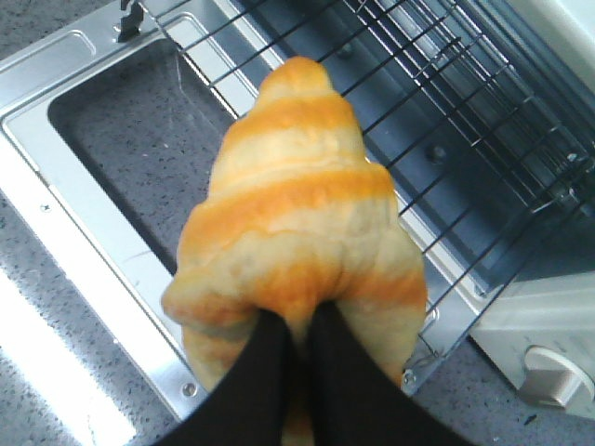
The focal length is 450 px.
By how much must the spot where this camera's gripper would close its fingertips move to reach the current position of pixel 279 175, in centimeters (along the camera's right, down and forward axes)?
(-0.6, -4.2, 0.1)

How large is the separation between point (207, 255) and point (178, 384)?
14.7 cm

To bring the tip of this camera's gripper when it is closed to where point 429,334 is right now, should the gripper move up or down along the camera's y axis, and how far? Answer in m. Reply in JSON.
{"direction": "down", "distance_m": 0.041}

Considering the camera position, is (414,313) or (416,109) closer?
(414,313)

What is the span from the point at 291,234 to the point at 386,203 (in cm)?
3.1

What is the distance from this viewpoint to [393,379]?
123mm

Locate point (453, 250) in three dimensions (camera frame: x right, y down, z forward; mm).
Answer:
(96, 23, 287)

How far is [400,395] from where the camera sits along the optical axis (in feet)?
0.242

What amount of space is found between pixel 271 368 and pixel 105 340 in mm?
217

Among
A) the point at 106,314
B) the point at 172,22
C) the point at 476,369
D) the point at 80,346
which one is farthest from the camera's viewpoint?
the point at 476,369

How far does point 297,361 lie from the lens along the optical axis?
0.342 feet

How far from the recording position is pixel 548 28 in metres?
0.147

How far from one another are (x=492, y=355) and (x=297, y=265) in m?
0.228

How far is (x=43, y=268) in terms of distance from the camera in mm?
268

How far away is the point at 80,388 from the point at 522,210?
0.293 metres

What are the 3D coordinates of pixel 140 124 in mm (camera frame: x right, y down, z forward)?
(-107, -59, 304)

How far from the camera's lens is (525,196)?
0.312 metres

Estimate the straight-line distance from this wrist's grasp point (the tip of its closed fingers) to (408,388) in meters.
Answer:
0.171

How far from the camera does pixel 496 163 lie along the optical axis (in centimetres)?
31.8

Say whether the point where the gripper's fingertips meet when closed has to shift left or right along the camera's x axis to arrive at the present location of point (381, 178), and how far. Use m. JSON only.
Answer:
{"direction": "right", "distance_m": 0.022}

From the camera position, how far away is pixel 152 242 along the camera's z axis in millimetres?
266

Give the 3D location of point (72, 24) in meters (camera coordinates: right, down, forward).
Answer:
(-0.137, -0.113, 0.276)

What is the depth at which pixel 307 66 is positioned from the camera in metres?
0.134

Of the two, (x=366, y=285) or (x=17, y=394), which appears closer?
(x=366, y=285)

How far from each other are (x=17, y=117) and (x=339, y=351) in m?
0.246

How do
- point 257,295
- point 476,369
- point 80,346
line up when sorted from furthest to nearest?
1. point 476,369
2. point 80,346
3. point 257,295

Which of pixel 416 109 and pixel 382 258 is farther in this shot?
pixel 416 109
